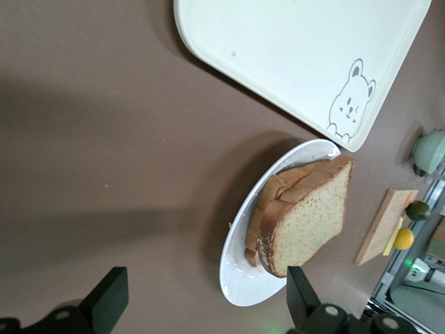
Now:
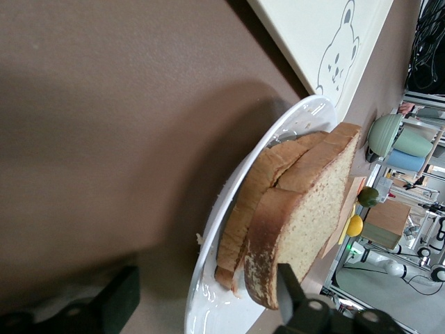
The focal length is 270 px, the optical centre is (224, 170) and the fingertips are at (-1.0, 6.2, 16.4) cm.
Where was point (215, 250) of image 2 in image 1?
[245, 236]
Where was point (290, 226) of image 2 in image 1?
[285, 223]
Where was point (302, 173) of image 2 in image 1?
[296, 191]
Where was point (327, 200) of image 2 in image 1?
[323, 210]
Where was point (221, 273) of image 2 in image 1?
[248, 252]
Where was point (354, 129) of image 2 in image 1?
[346, 161]
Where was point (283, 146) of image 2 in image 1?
[288, 173]
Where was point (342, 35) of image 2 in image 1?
[352, 85]
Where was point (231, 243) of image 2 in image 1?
[254, 232]
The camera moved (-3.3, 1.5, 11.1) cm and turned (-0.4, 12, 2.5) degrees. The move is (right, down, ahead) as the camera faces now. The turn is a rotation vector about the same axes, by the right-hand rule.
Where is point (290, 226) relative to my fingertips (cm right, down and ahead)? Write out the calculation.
Same point in image 1: (285, 223)
Lens distortion: small
With the camera's turn undone = (285, 223) rotated by (0.4, -12, -2.5) degrees = (230, 218)
Parallax in x = 230 − 290 = -60 px
Pixels from centre = 230 − 224 = 6 px
Depth = (focal length × move right − pixels from centre × move ahead) / parallax = (270 × (-3.3) − 6 × 11.1) / (-60) = (-891 − 66.6) / (-60) = -957.6 / (-60) = 16.0 cm
Right of the camera = (x − centre x) × depth / focal length = (290 − 224) × 16.0 / 270 = 3.9 cm
Down from the camera = (y − centre y) × depth / focal length = (226 − 170) × 16.0 / 270 = 3.3 cm
Offset = (right, down, depth) − fingertips = (3.9, 3.3, 16.0) − (-1.0, 6.2, 16.4) = (4.9, -2.9, -0.4) cm
Is that point where the fingertips would close? no
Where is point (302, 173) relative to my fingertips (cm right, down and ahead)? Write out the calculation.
Same point in image 1: (296, 191)
Lens distortion: small
With the camera's turn undone = (296, 191) rotated by (0.4, -12, -2.5) degrees = (239, 187)
Parallax in x = 239 − 302 = -63 px
Pixels from centre = 239 − 224 = 15 px
Depth = (focal length × move right − pixels from centre × move ahead) / parallax = (270 × (-3.3) − 15 × 11.1) / (-63) = (-891 − 166.5) / (-63) = -1057.5 / (-63) = 16.8 cm
Right of the camera = (x − centre x) × depth / focal length = (302 − 224) × 16.8 / 270 = 4.9 cm
Down from the camera = (y − centre y) × depth / focal length = (173 − 170) × 16.8 / 270 = 0.2 cm
Offset = (right, down, depth) − fingertips = (4.9, 0.2, 16.8) − (-1.0, 6.2, 16.4) = (5.9, -6.0, 0.4) cm
Is that point where the fingertips would close? no
